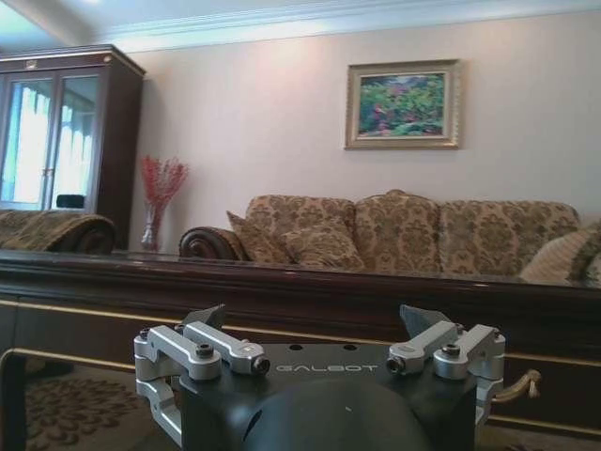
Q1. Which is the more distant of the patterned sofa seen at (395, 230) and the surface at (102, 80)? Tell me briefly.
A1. The surface at (102, 80), by depth.

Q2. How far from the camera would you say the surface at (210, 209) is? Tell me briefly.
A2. I'd estimate 2.95 metres.

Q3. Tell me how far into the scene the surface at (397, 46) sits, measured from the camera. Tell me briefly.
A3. Close to 2.73 metres.

